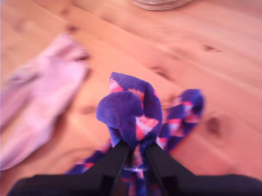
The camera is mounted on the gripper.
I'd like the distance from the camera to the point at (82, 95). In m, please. 0.320 m
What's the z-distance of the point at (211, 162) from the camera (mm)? 228 mm
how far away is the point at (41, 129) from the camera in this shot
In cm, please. 28.2 cm
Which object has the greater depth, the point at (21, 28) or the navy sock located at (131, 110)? The point at (21, 28)
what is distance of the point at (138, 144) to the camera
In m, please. 0.105 m
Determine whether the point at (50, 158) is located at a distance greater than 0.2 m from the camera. Yes
